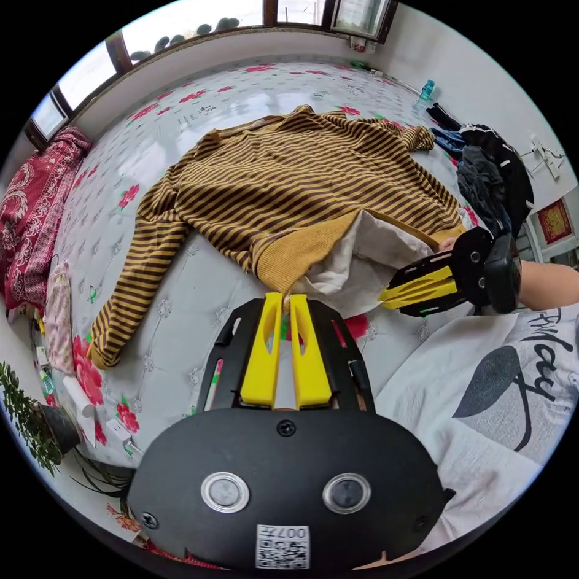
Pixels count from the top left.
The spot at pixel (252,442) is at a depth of 40 millimetres.
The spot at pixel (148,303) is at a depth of 232 millimetres.
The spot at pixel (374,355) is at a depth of 226 millimetres.
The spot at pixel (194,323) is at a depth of 234 millimetres.
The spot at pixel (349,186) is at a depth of 265 millimetres.
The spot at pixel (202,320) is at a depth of 236 millimetres.
